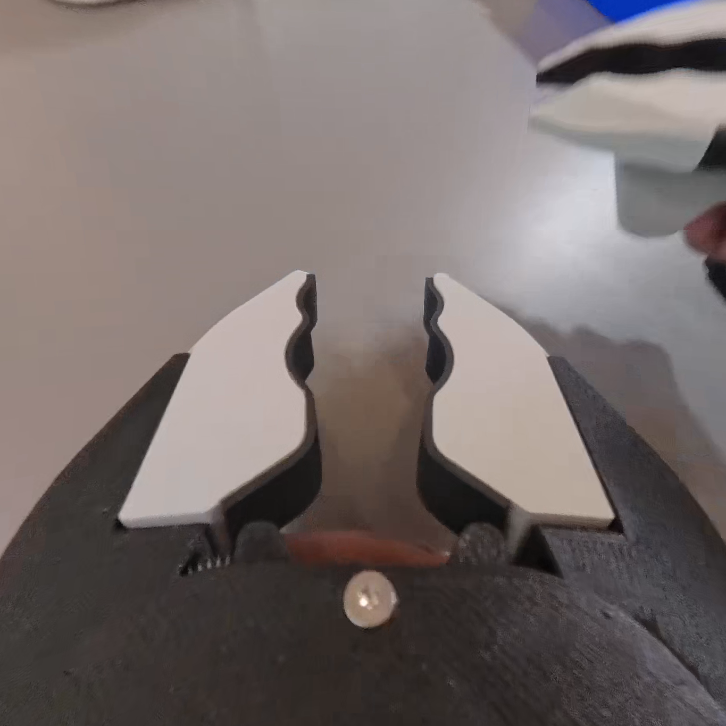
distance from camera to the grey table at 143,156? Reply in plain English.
The depth of the grey table at 143,156 is 21.2 centimetres.
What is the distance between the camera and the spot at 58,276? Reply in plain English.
From the lens, the spot at 58,276 is about 18.4 centimetres away.
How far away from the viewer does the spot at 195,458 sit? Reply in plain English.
From the lens, the spot at 195,458 is about 7.4 centimetres away.
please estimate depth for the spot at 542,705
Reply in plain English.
The spot at 542,705 lies at roughly 4.7 centimetres from the camera.
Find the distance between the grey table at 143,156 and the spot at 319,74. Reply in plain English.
distance from the grey table at 143,156 to the spot at 319,74 is roughly 12.7 centimetres
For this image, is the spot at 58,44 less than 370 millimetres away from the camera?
yes
